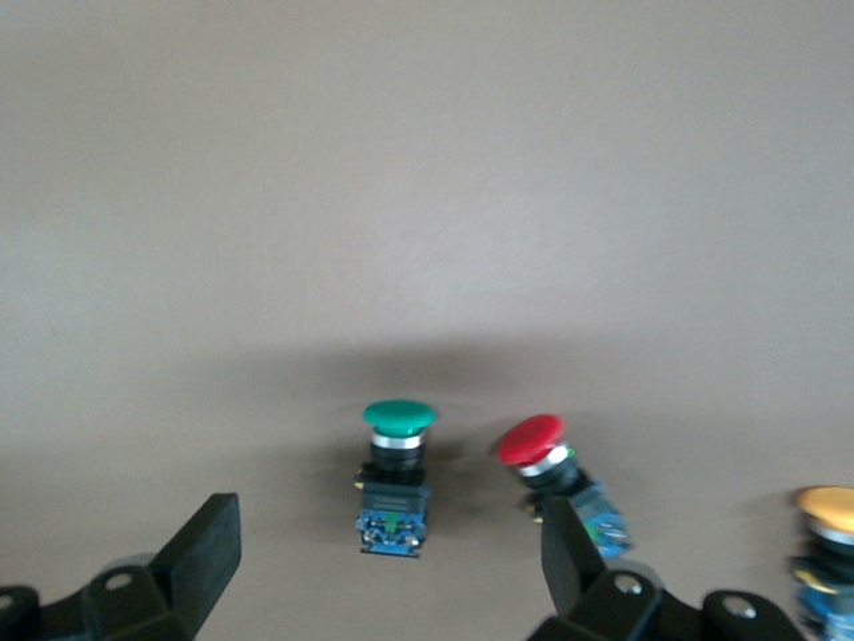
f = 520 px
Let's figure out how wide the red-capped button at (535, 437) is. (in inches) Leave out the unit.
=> 1.5
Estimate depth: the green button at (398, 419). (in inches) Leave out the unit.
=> 10.6
